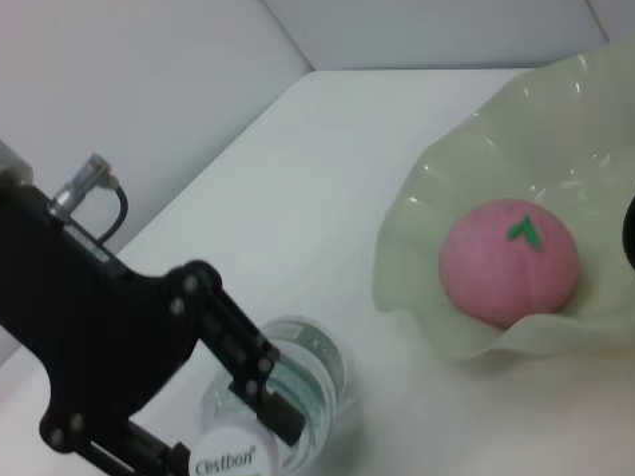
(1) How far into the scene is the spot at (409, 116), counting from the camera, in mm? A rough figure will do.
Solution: 675 mm.
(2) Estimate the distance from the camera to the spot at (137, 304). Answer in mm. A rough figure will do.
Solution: 310 mm.
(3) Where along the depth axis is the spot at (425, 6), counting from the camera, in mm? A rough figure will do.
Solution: 656 mm.
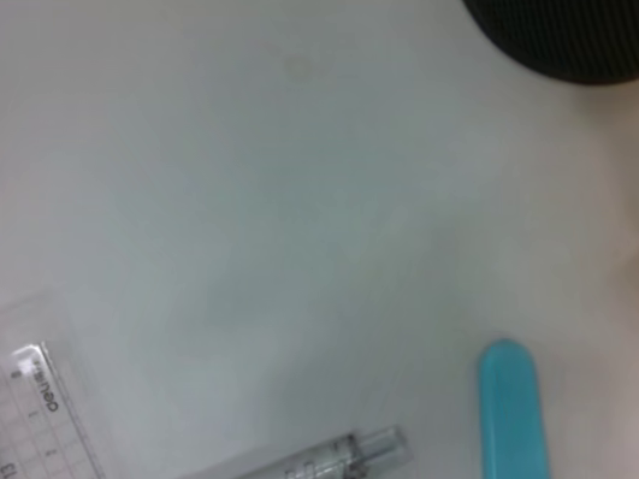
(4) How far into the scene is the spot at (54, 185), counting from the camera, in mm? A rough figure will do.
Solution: 198 mm.
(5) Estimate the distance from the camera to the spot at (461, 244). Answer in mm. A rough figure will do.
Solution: 196 mm.
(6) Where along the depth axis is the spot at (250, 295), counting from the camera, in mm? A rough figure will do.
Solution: 194 mm.
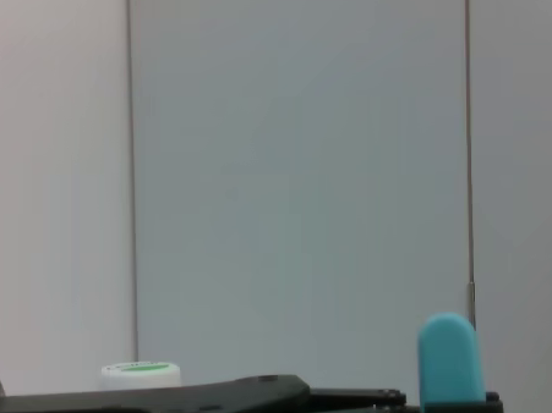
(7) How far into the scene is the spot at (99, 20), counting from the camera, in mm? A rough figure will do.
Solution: 791 mm.
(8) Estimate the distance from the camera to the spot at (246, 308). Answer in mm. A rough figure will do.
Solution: 662 mm.
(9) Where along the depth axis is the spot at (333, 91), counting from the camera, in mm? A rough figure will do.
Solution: 595 mm.
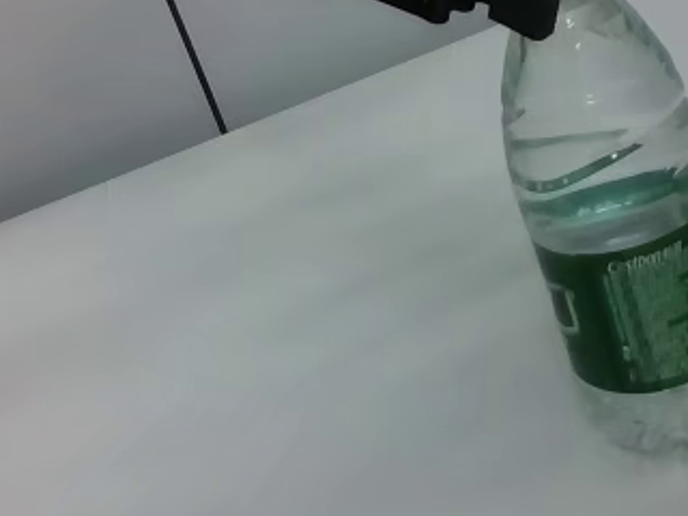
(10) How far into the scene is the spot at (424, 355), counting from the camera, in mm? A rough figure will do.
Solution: 528 mm.
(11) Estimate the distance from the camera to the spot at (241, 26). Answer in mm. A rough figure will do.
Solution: 848 mm.
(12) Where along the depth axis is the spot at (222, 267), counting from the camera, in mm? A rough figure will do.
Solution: 661 mm.
